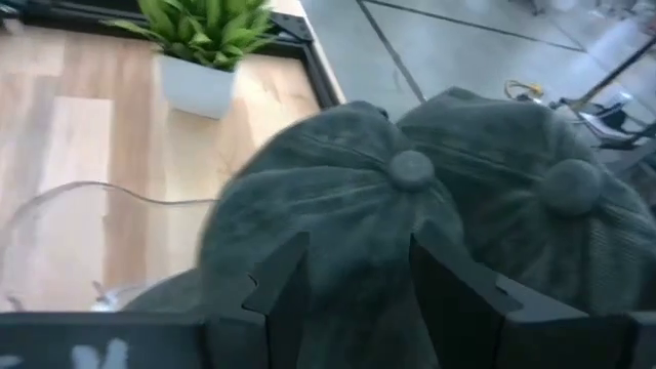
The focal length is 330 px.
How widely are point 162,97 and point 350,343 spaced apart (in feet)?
1.084

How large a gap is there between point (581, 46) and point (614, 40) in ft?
1.692

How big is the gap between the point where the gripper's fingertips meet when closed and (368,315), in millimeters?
24

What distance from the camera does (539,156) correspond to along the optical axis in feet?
0.368

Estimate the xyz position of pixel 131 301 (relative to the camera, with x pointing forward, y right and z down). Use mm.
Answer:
(217, -130, 76)

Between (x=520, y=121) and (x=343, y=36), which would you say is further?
(x=343, y=36)

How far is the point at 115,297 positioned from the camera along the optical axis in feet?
0.744

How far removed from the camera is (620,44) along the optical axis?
3728 millimetres

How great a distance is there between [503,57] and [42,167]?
362.2 centimetres

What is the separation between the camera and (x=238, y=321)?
0.045m

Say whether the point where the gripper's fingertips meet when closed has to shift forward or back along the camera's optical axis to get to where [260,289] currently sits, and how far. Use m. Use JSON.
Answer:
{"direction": "back", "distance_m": 0.043}

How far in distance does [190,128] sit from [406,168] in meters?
0.278

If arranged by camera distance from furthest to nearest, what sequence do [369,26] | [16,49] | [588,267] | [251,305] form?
1. [369,26]
2. [16,49]
3. [588,267]
4. [251,305]

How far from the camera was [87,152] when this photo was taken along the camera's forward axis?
28.2cm

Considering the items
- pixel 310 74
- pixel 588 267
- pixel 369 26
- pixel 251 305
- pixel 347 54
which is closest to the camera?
pixel 251 305

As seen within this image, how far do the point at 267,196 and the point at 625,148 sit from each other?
10.231 ft

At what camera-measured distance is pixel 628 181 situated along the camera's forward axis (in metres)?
2.179

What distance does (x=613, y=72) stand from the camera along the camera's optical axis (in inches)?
105.82

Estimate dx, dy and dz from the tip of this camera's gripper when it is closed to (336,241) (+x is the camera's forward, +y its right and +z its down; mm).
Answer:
(3, -8, 0)

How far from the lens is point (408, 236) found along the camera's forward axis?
110mm

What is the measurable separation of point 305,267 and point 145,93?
33.2 cm

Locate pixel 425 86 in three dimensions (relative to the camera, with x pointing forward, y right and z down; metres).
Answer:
(2.325, 0.678, -0.697)

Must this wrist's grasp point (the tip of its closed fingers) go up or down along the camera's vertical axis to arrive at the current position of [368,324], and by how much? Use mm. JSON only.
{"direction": "down", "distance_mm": 27}

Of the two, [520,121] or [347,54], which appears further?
[347,54]

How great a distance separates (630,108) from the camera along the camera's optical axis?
265.3cm

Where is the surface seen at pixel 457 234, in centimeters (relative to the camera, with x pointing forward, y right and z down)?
(11.1, 4.3, 1.6)

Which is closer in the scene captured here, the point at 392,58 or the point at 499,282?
the point at 499,282
